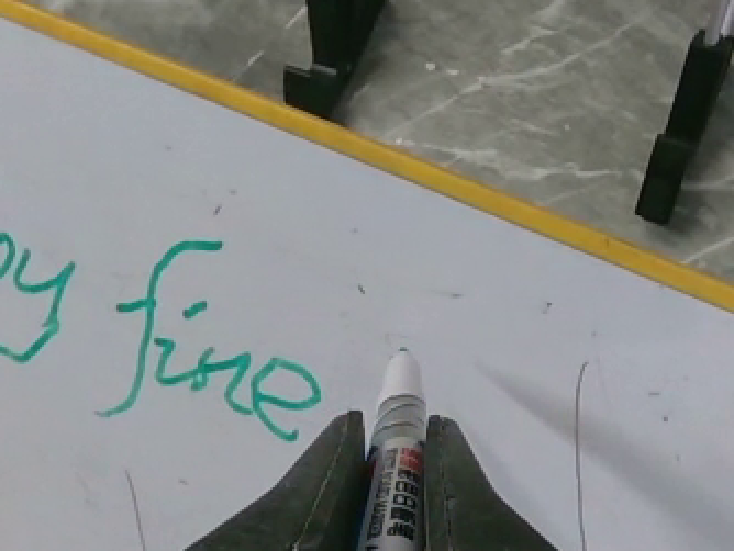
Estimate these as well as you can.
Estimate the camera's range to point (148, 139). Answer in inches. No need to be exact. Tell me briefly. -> The photo places point (148, 139) at a depth of 9 inches.
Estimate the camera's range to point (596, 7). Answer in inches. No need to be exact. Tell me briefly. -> The photo places point (596, 7) at a depth of 14 inches.
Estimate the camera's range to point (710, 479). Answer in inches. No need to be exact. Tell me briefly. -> The photo places point (710, 479) at a depth of 9 inches.
